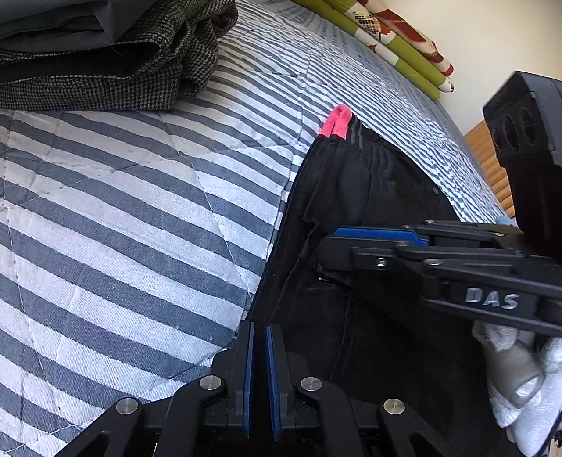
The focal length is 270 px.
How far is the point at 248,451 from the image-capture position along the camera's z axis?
89mm

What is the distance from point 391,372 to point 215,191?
0.541 ft

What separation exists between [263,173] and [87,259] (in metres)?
0.119

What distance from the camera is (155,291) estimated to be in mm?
106

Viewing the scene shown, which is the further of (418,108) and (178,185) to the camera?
(418,108)

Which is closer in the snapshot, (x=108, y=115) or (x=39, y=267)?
(x=39, y=267)

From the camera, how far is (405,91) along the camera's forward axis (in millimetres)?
765

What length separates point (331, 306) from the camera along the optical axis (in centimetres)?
15.8

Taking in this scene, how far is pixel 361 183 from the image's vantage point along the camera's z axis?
22.7 cm

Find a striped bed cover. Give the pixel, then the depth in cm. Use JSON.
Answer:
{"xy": [81, 245], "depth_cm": 9.8}

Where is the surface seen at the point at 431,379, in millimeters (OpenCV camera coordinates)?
(126, 116, 170)

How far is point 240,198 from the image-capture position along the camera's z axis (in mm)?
157

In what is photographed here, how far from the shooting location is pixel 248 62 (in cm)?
26.0

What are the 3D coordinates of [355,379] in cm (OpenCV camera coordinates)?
(4.7, 8.9, 14.0)

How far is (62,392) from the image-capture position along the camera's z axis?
0.212 feet

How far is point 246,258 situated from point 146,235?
5.2 cm

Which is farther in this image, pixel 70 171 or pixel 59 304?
pixel 70 171

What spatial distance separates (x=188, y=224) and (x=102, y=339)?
70mm
